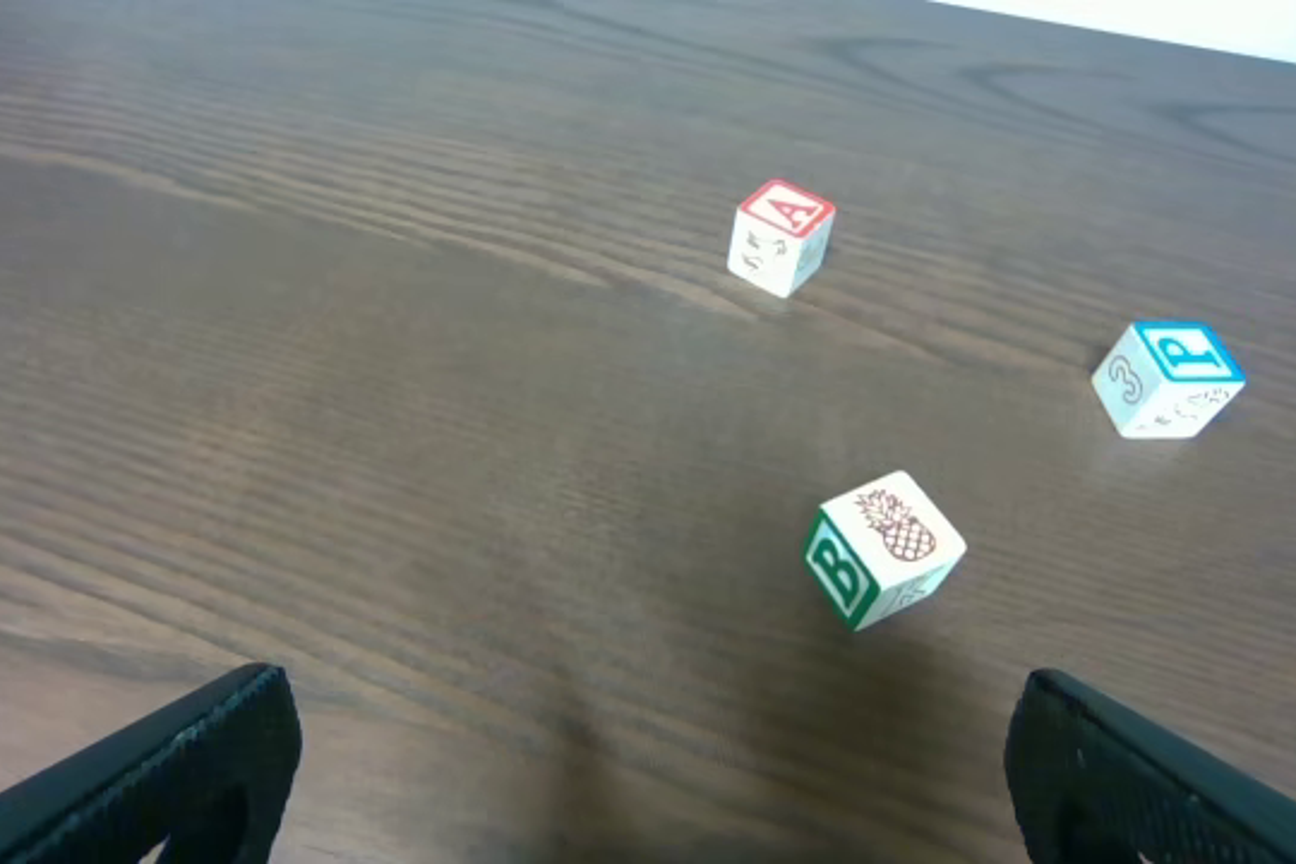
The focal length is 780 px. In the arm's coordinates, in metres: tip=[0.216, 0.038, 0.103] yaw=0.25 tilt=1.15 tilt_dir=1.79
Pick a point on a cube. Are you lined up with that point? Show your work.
Cube: pixel (884, 543)
Where the gripper would land if it went straight down: below the picture
Error right in the picture ≈ 0.070 m
Error up in the picture ≈ 0.077 m
Picture right, in the arm's axes = (cos(yaw), sin(yaw)) = (cos(0.25), sin(0.25)) = (0.969, 0.247)
Picture up, in the arm's axes = (-sin(yaw), cos(yaw)) = (-0.247, 0.969)
Move = error right × picture right + error up × picture up = 0.070 × (0.969, 0.247) + 0.077 × (-0.247, 0.969) = (0.049, 0.092) m
New position = tip + move = (0.216, 0.038) + (0.049, 0.092) = (0.265, 0.130) m
Length of the move = √(0.049² + 0.092²) = 0.104 m
Lined up (within 0.02 m)? 0.104 ≥ 0.02, so no
